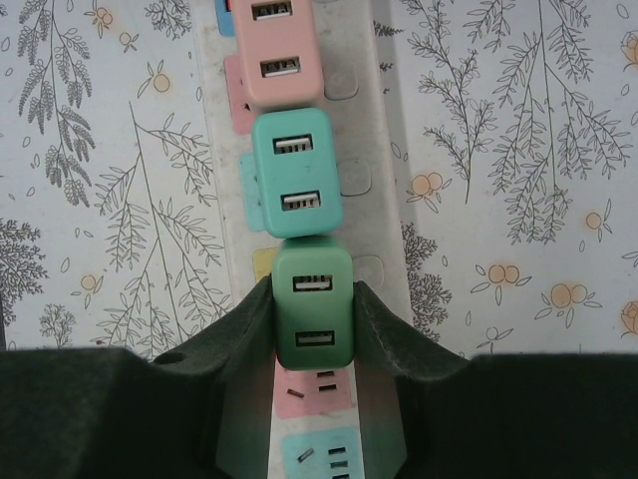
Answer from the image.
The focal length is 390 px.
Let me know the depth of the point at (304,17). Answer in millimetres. Roughly 122 mm from the viewpoint.
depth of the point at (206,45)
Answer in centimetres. About 16.6 cm from the camera.
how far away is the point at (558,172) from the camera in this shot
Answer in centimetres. 20.4 cm from the camera.
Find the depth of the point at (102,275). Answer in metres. Roughly 0.198 m.
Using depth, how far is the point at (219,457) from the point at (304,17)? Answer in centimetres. My estimate is 12.0 cm.
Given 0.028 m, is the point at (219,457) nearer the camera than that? no
